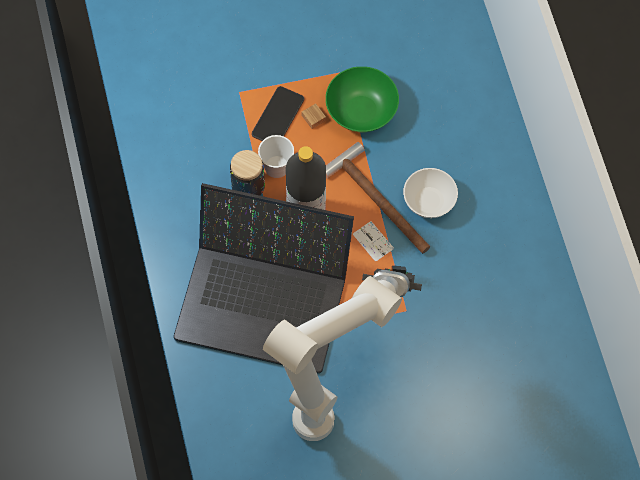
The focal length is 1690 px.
[INFO] distance from camera to the bottle near column 306, row 179: 3.63 m
[INFO] the block near column 313, row 116 distance from the bottle near column 306, row 179: 0.36 m
[INFO] camera range to the block near column 313, row 116: 3.95 m
[INFO] camera-to-hammer near column 374, row 193 distance: 3.86 m
[INFO] more remote of the surface at column 79, row 294 and the bowl near column 430, row 192: the surface at column 79, row 294
[INFO] the surface at column 408, row 227 distance from lens: 3.83 m
[INFO] line length the hammer near column 374, row 193 to the bowl near column 430, row 192: 0.13 m
